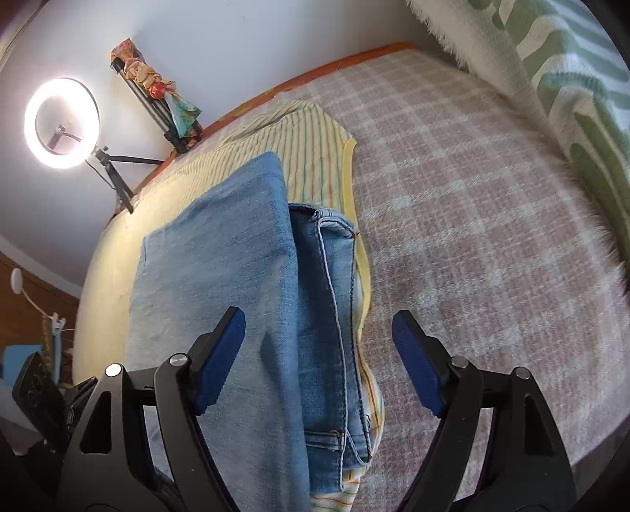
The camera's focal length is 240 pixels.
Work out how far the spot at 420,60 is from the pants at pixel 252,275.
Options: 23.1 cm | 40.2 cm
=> 40.2 cm
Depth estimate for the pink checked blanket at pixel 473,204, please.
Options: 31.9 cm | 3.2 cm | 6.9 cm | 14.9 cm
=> 14.9 cm
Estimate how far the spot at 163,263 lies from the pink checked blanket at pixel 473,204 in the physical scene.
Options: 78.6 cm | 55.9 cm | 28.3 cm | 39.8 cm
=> 28.3 cm
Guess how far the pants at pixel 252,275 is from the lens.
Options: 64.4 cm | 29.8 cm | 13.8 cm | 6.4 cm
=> 13.8 cm
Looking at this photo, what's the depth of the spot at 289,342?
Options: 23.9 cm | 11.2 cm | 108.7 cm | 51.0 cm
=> 11.2 cm
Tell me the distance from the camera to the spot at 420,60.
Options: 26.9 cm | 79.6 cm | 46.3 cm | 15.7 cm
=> 26.9 cm
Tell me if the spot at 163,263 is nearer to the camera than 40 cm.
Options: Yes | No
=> Yes
